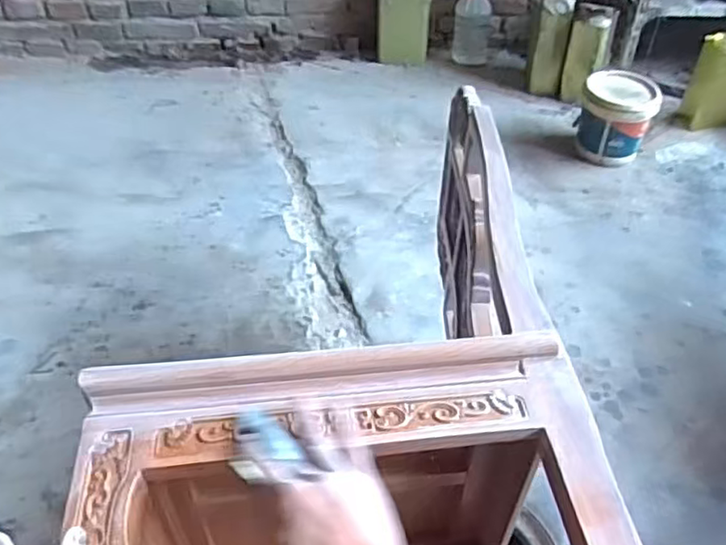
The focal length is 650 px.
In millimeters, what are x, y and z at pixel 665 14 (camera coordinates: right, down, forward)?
(897, -757, 1899)

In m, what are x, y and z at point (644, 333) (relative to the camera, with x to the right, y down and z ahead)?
(0.594, 0.130, 1.310)

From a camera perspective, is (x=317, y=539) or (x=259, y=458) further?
(x=259, y=458)

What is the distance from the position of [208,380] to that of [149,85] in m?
1.652

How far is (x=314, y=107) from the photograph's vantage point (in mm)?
1935

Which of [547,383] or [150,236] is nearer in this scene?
[547,383]

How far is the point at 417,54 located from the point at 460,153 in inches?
48.71

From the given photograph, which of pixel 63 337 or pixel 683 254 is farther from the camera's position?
pixel 683 254

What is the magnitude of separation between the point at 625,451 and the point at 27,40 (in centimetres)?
205.5

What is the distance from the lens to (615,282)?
1434 millimetres

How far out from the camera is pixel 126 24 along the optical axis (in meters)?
2.111

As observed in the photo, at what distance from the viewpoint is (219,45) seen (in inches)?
85.60

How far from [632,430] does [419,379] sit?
770 millimetres

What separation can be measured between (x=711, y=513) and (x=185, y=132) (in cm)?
157.3

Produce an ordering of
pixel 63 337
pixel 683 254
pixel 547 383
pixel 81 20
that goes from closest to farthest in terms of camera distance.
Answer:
pixel 547 383 → pixel 63 337 → pixel 683 254 → pixel 81 20

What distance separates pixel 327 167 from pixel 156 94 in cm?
60.7

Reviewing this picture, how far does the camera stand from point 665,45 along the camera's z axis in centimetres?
202.9

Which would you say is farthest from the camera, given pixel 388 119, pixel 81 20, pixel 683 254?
pixel 81 20

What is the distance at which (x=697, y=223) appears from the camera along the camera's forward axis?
5.264 ft

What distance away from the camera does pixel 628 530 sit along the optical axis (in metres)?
0.464

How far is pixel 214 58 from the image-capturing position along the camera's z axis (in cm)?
218.7

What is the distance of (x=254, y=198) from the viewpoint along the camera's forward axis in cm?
164.5

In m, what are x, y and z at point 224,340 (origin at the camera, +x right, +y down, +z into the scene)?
(-0.276, 0.141, 1.344)
